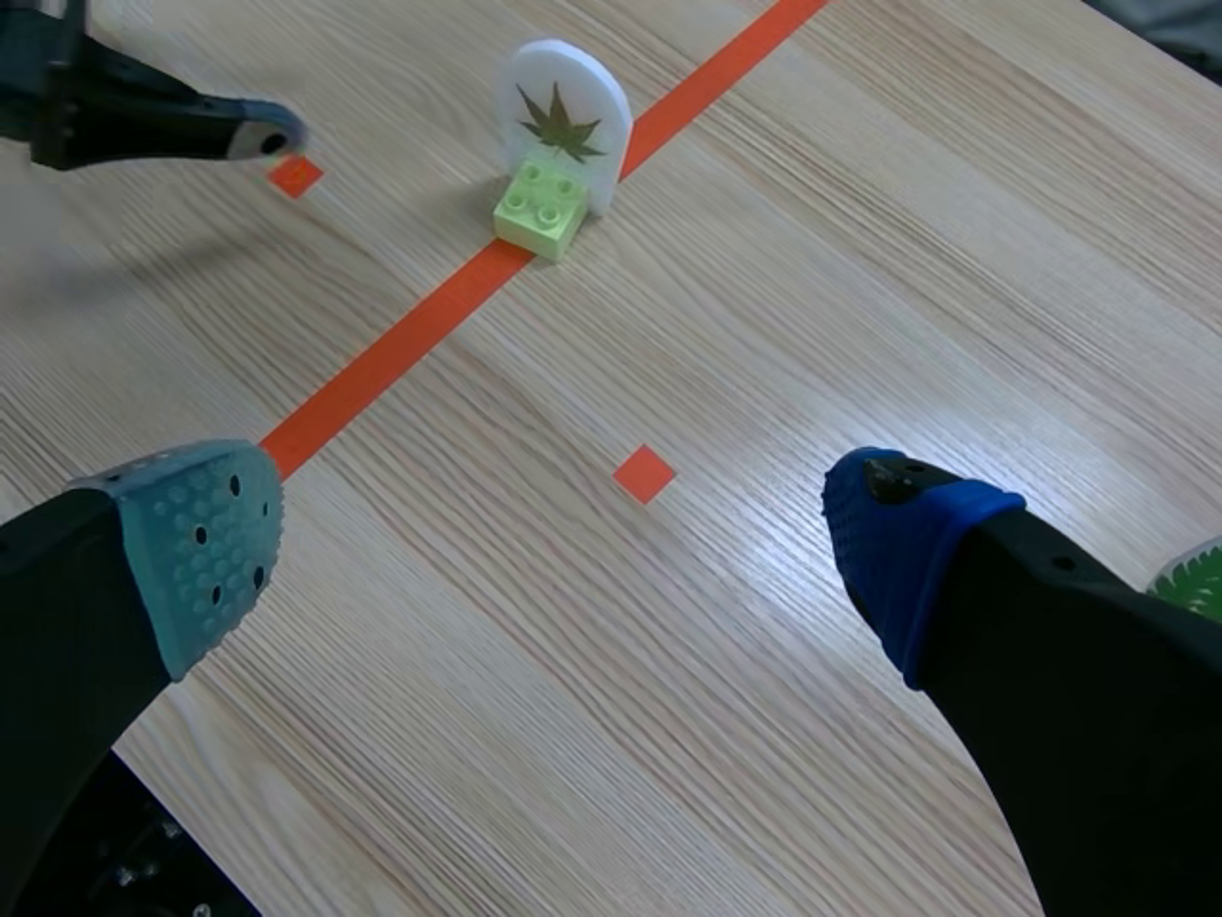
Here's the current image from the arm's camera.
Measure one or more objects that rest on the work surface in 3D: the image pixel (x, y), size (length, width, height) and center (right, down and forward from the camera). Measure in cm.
- light green toy brick: [543, 209], [3.4, 3.3, 2.3], [-3.0, -11.0, 33.8] cm

